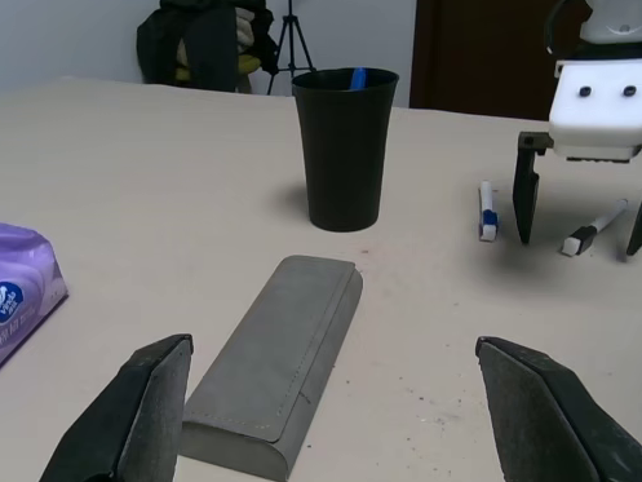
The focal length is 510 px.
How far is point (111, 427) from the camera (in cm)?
8.2
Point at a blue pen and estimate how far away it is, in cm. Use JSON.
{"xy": [358, 76], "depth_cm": 40.3}
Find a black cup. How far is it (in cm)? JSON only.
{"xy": [344, 124], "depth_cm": 36.1}
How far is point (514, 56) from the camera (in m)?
1.821
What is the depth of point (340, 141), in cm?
36.9
